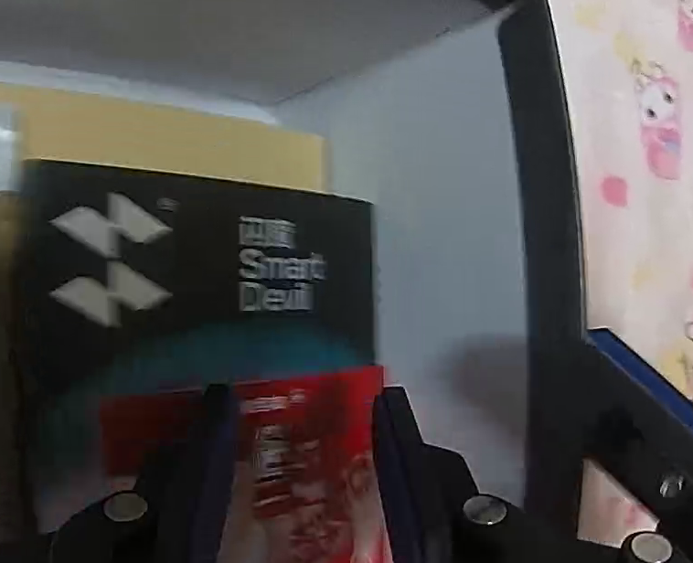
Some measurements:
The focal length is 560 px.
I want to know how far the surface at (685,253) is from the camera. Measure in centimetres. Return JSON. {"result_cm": 30.7}
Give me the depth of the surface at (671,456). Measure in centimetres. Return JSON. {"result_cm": 9.6}
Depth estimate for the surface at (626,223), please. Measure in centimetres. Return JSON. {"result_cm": 29.3}
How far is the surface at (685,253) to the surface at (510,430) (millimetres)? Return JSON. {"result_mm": 247}
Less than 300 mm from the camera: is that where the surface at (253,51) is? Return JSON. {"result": true}
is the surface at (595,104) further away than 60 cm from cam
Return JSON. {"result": false}
